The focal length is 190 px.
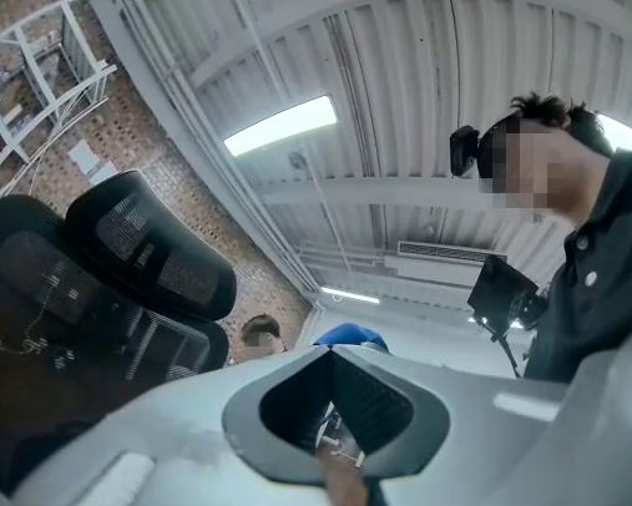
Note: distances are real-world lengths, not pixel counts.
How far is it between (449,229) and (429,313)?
2.480m

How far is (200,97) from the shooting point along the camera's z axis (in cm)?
179.9

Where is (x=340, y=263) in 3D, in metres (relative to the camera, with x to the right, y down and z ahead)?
(0.459, 0.198, 3.440)

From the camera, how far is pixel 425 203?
5.527 ft

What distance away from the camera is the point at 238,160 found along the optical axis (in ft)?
8.388

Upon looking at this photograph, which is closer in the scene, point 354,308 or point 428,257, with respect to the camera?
point 428,257

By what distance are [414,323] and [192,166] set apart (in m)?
4.938

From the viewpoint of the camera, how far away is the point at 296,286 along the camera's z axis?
4.222 m

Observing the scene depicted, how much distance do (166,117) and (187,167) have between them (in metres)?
0.683

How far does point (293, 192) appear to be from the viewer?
2386mm

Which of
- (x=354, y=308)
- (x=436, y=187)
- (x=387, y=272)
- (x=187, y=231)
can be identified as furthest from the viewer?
(x=354, y=308)

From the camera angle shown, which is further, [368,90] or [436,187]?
[436,187]

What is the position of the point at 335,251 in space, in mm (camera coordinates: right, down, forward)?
(335, -30, 3145)

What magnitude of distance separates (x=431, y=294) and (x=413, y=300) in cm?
60.1

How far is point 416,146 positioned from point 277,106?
1.471 m

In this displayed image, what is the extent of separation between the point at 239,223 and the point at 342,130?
2022 mm

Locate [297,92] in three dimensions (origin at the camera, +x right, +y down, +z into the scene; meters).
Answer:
(-0.194, -1.548, 1.491)

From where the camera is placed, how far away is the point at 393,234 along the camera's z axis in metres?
2.550

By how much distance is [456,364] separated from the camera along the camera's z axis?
2.977 meters

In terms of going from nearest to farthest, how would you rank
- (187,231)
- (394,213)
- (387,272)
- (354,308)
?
(187,231), (394,213), (387,272), (354,308)

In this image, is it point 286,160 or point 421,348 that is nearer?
point 286,160

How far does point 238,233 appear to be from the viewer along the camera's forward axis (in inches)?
114.63

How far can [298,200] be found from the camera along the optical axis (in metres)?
2.398
